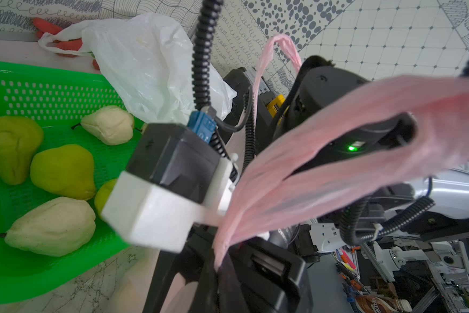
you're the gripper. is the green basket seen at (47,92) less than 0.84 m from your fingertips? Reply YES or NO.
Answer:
YES
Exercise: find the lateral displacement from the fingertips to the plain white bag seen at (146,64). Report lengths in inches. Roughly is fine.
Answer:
I'd say 6 in left.
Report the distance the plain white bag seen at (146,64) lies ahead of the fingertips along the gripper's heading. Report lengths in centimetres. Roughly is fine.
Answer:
Estimated 34 cm.
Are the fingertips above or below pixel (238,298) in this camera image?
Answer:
The fingertips appear above pixel (238,298) in the camera image.
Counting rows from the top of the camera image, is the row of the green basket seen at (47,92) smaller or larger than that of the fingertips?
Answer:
The row number is smaller for the green basket seen at (47,92).
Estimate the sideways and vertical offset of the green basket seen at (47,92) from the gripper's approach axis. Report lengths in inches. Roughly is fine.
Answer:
Move the gripper 10 in left and 2 in up.
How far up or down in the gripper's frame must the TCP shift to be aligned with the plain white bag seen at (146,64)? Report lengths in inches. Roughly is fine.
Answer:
You'd move 3 in up.
